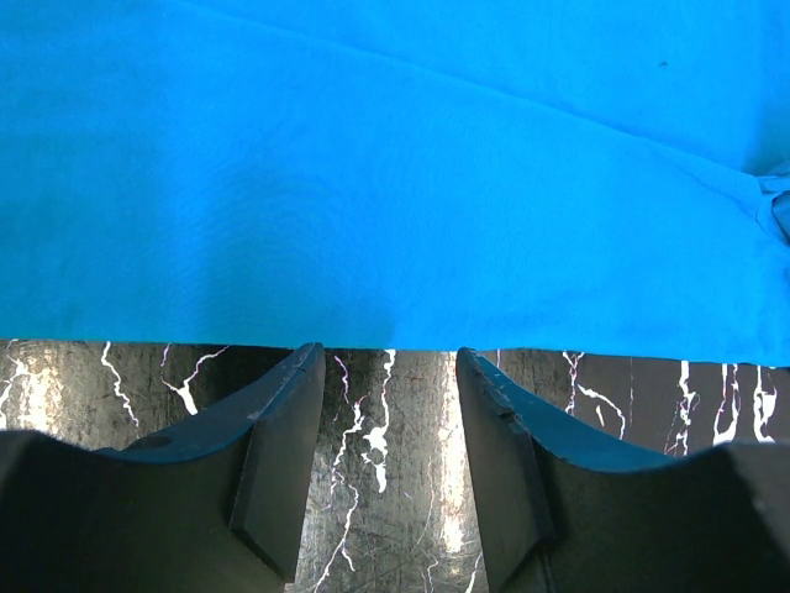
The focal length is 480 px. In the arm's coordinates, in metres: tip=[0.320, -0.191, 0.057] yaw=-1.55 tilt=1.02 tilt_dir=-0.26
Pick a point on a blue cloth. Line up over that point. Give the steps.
Blue cloth: pixel (374, 173)
Going straight down, the gripper lands at: (343, 358)
Offset right in the image: about 0.010 m
Offset up in the image: about 0.075 m
Image right, in the arm's axes = (cos(yaw), sin(yaw)) = (cos(-1.55), sin(-1.55)) = (0.021, -1.000)
Image up, in the arm's axes = (-sin(yaw), cos(yaw)) = (1.000, 0.021)
Move = offset right * image right + offset up * image up = 0.010 * (0.021, -1.000) + 0.075 * (1.000, 0.021) = (0.075, -0.008) m
Target = tip + move = (0.320, -0.191) + (0.075, -0.008) = (0.395, -0.199) m
Length of the move = sqrt(0.075^2 + (-0.008)^2) = 0.075 m
Lined up already (within 0.02 m)? 0.075 >= 0.02, so no
